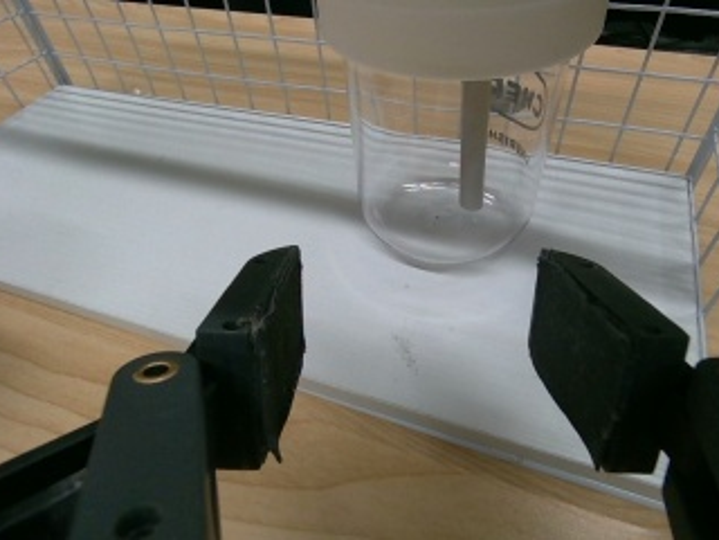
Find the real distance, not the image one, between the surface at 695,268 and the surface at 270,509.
0.178 m
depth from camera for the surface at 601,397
0.077 m
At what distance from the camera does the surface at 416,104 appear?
0.141 m
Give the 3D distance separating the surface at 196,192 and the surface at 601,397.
0.214 m
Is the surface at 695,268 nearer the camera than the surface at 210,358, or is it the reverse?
The surface at 210,358
